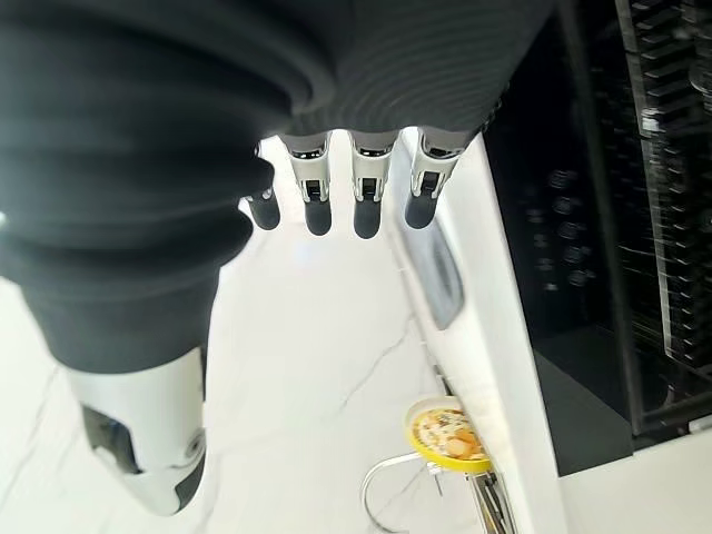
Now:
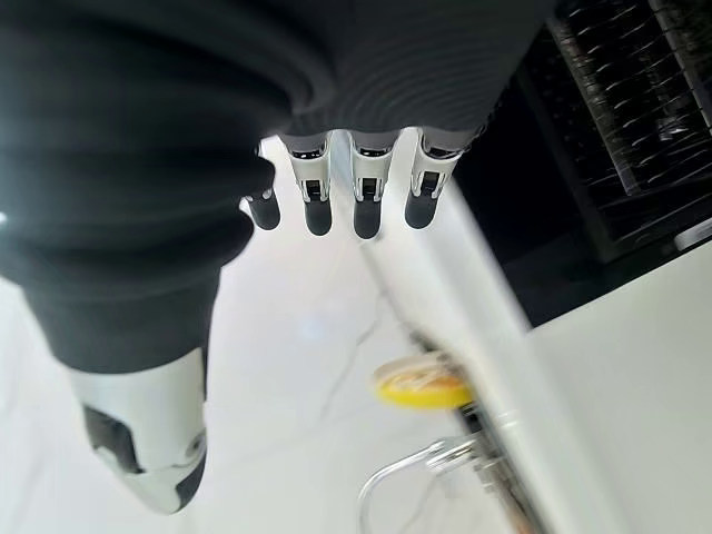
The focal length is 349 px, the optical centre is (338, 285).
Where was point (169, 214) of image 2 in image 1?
on the gripper
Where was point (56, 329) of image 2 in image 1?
on the gripper
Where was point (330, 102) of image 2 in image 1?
on the gripper
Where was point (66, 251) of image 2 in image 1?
on the gripper
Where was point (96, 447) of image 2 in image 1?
on the gripper
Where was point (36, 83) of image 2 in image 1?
on the gripper
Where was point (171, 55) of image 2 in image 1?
on the gripper
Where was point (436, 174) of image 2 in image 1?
on the gripper
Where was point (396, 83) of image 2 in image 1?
on the gripper
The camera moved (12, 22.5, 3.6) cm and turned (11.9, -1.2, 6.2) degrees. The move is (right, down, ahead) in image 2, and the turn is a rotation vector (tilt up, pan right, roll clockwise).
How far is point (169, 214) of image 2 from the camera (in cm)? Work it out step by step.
Same point in image 1: it moves with the camera, so can't triangulate
Depth ≈ 5.5 cm
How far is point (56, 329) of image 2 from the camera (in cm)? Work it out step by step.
Same point in image 1: it moves with the camera, so can't triangulate
Depth ≈ 5.8 cm
